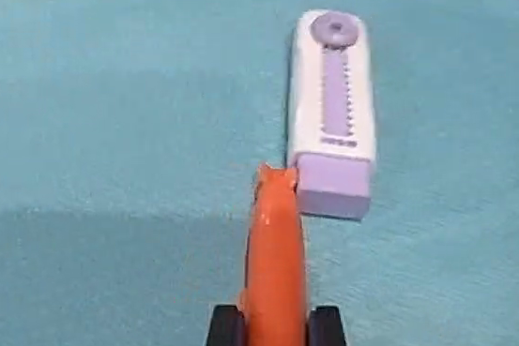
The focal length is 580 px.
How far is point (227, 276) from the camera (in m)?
0.141
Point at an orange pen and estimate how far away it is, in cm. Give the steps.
Location: (272, 302)
Edges: (239, 297), (306, 297)
Size in the image = 306 - 239 = 67 px
Real size ≈ 1.5 cm
Distance = focal length × real size / size in the image = 580 × 1.5 / 67 = 13.0 cm
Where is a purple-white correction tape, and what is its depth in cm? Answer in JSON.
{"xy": [329, 145], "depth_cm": 15.2}
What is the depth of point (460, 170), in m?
0.172
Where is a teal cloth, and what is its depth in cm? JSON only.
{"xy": [105, 94], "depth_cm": 17.2}
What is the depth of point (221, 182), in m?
0.158
